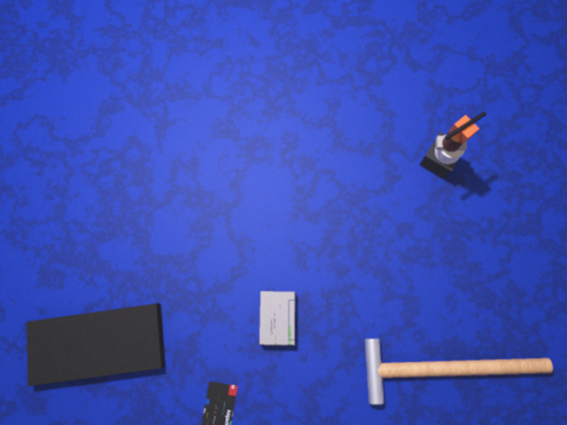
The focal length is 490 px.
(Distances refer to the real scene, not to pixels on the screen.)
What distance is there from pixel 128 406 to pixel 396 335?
51.3cm

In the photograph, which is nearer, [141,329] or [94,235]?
[141,329]

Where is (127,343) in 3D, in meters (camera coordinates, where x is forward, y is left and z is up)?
(0.906, 0.288, -0.242)

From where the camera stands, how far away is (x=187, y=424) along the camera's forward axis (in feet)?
2.940

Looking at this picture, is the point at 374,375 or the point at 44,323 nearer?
the point at 374,375

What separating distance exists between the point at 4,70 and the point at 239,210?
0.612 metres

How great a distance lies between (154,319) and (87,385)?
18.1 cm

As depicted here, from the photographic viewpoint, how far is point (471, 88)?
0.995 metres

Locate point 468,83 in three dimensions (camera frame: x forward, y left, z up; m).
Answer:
(0.997, -0.374, 0.261)

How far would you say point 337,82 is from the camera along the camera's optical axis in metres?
1.016

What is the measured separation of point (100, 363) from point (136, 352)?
69 mm

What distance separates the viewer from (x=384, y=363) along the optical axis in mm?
881

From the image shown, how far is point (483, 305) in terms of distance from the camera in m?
0.905

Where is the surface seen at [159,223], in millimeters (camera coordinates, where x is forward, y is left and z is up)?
(979, 246, -22)

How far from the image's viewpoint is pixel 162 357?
909mm

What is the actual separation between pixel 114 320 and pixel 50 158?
1.225 ft

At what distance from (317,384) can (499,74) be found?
708mm

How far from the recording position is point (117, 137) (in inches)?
40.28

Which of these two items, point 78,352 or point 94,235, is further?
point 94,235

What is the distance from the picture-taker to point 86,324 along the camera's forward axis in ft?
3.014

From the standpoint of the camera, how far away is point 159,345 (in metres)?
0.903
